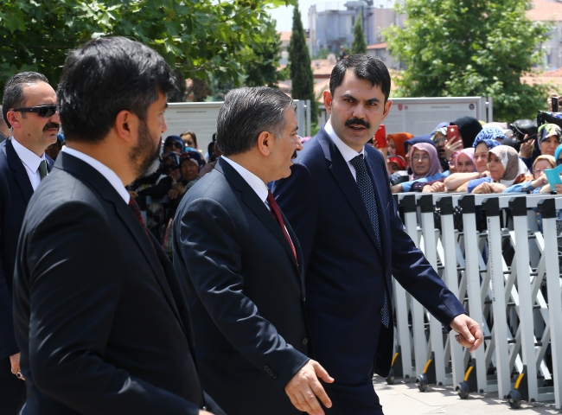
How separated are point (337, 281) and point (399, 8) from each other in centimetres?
3864

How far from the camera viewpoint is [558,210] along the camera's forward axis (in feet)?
17.8

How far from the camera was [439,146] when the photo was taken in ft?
29.9

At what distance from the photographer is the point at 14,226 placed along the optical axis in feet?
10.9

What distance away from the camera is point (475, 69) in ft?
116

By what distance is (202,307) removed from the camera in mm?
2828

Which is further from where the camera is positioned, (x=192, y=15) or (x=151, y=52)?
(x=192, y=15)

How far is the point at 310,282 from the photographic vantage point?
3412mm

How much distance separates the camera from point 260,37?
938 cm

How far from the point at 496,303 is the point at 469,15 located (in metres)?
33.8

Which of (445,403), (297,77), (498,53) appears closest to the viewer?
(445,403)

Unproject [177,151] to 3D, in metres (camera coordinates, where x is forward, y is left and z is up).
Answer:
(11.16, 1.41, 0.76)

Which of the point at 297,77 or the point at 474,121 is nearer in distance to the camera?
the point at 474,121

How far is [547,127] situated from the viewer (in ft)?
23.1

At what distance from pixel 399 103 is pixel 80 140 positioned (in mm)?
10366

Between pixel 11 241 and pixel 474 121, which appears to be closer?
pixel 11 241

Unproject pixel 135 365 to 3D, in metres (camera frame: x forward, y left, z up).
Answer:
(1.77, 0.32, -0.34)

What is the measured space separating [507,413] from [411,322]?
151cm

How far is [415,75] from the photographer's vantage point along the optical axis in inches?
1485

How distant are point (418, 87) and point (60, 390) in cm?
3686

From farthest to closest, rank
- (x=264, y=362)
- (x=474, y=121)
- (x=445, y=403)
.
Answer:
1. (x=474, y=121)
2. (x=445, y=403)
3. (x=264, y=362)

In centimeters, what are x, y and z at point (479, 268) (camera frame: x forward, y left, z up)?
(574, -139, -43)

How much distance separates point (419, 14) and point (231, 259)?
124ft
